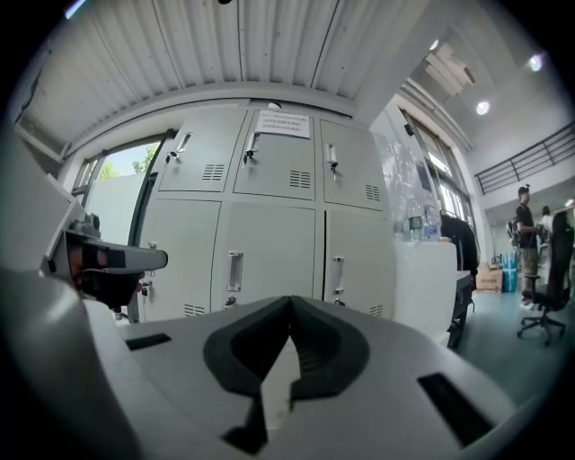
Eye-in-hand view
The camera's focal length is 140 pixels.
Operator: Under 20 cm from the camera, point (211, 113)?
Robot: No.
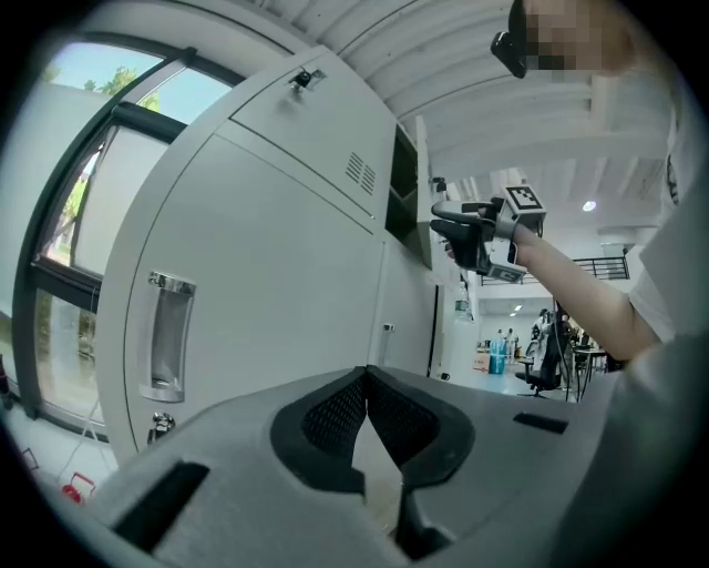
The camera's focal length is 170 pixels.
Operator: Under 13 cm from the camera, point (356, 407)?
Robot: Yes.
